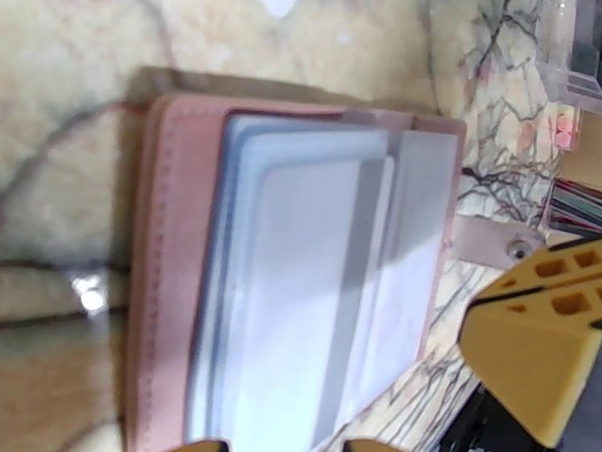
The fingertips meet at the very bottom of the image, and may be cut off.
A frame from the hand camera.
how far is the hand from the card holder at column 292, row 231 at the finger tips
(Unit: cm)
Approx. 4.4 cm.
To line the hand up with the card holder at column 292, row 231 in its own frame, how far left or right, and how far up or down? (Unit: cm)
Right 0.8 cm and up 2.3 cm.
